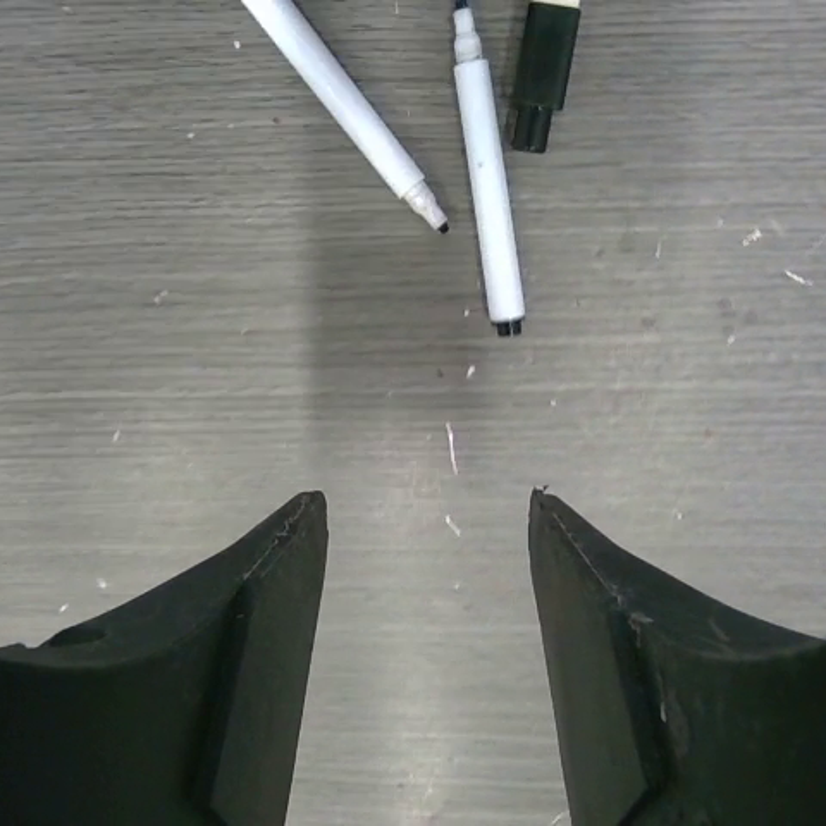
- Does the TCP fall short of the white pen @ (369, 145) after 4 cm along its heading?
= yes
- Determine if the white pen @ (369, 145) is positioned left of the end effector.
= yes
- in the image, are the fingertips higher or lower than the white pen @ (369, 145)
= lower
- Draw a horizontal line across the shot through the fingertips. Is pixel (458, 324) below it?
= no
